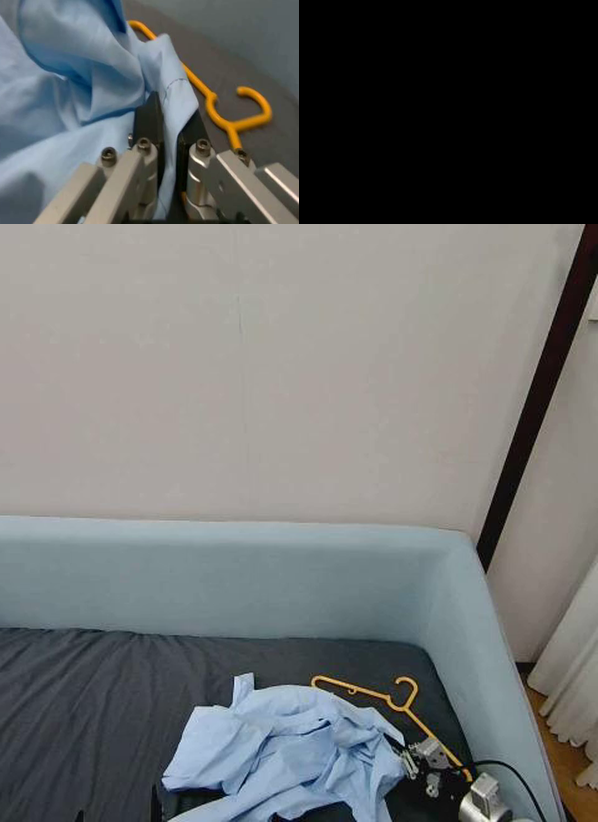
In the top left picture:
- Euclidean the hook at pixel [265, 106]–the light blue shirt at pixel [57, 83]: 0.289 meters
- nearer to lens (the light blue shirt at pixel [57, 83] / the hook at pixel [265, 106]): the light blue shirt
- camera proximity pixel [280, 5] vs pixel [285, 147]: pixel [285, 147]
